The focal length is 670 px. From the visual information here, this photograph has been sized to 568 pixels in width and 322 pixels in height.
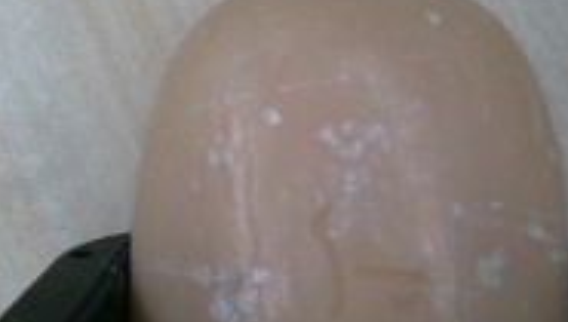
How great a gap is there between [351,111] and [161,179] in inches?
0.86

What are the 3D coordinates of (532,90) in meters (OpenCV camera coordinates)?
(0.028, -0.008, 0.077)

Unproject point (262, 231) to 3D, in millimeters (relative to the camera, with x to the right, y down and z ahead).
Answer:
(-2, 7, 67)

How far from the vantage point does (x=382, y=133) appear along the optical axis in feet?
0.222

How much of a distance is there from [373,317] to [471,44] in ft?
0.104

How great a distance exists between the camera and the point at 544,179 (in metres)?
0.072

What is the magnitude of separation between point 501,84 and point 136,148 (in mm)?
58

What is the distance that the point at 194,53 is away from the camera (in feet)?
0.249

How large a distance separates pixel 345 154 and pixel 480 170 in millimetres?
14

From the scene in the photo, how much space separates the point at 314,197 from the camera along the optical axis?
0.067 meters

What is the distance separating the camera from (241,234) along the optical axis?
2.64 inches

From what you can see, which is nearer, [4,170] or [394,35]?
[394,35]

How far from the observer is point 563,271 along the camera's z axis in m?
0.072

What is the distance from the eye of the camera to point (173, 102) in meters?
0.075

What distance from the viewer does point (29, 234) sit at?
0.105 m

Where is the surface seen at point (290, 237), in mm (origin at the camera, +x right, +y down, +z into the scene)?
(1, 8, 67)

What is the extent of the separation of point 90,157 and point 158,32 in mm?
22

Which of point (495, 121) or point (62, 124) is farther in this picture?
point (62, 124)

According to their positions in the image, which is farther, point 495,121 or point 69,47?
point 69,47

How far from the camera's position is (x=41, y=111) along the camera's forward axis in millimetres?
107
